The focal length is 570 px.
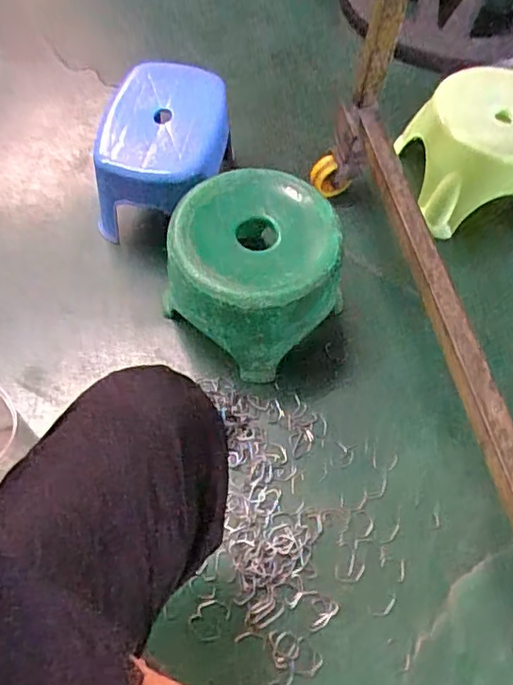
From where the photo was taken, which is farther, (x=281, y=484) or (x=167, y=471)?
(x=281, y=484)

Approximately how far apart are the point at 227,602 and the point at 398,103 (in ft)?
3.46

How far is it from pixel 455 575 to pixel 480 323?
1.181 ft

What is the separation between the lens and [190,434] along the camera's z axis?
40.3 cm

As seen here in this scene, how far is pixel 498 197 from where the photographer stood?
2.933ft

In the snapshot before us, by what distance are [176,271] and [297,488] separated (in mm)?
299

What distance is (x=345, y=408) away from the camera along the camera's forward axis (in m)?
0.76

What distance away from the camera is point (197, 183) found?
759 mm

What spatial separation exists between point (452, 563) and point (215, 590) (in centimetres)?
27.7

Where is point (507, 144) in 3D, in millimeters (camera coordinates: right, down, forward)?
(411, -324, 939)

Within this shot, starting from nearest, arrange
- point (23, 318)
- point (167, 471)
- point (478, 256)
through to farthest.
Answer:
1. point (167, 471)
2. point (23, 318)
3. point (478, 256)

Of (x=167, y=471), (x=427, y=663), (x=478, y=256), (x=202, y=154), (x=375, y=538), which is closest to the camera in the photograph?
(x=167, y=471)

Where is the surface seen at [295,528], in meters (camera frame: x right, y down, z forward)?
(0.046, 0.220, 0.679)

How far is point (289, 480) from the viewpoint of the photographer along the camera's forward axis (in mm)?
708

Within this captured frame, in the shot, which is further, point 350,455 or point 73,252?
point 73,252

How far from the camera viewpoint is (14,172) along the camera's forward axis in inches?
35.72

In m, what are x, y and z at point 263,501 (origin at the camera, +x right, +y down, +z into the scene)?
(0.009, 0.192, 0.689)

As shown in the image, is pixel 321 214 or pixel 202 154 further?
pixel 202 154

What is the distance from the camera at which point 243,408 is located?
0.75 m

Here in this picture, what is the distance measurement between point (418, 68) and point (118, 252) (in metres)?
0.78

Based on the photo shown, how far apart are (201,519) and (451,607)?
1.286 feet

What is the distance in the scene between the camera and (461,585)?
65.5cm

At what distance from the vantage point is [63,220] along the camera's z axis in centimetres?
86.8
